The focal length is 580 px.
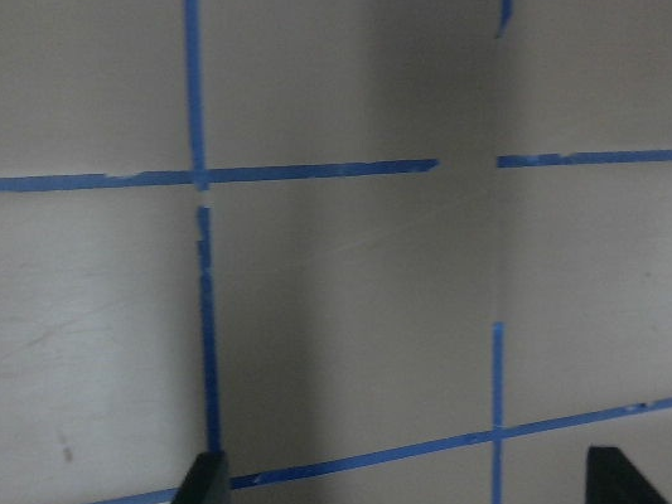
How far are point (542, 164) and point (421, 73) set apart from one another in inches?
5.12

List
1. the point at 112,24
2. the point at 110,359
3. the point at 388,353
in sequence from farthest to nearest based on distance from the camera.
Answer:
the point at 388,353
the point at 110,359
the point at 112,24

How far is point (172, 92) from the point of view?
414mm

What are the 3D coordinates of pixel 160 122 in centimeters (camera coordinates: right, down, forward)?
(-12.3, -9.1, 41.5)

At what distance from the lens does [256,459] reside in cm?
46.2

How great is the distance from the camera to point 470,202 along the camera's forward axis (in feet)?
1.560

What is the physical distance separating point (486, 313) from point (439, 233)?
8.2 centimetres

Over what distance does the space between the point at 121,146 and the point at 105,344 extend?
5.56 inches

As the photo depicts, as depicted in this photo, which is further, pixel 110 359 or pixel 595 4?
pixel 595 4

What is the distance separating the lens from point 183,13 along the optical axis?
40.9 centimetres

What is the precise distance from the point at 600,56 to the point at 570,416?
318 millimetres

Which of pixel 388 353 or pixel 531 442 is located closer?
pixel 388 353

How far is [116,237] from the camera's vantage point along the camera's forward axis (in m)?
0.418

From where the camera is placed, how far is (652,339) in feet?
1.755

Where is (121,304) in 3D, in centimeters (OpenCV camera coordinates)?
(-15.3, 3.7, 42.5)

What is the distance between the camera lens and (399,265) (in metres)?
0.468

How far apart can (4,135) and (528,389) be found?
1.485 feet

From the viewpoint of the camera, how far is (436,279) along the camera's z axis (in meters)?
0.477

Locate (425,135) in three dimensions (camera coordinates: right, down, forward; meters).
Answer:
(0.071, -0.092, 0.460)

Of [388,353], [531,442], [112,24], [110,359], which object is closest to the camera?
[112,24]

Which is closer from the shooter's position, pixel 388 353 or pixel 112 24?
pixel 112 24

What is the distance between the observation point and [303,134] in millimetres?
438

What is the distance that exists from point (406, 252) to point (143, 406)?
231mm
